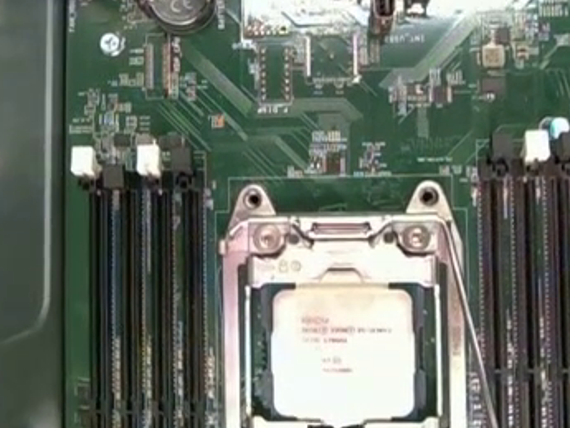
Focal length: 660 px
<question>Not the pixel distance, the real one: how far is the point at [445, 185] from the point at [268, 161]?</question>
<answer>approximately 2.2 inches</answer>
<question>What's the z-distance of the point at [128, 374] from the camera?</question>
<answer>approximately 8.3 inches</answer>
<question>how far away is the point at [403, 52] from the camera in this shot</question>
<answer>approximately 8.1 inches</answer>
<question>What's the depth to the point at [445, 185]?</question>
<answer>approximately 8.1 inches</answer>
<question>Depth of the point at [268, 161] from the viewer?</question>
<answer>approximately 8.3 inches</answer>
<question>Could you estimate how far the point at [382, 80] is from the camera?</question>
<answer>approximately 8.2 inches</answer>
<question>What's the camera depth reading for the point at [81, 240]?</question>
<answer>approximately 8.4 inches</answer>
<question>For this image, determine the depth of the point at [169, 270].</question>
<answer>approximately 8.2 inches</answer>
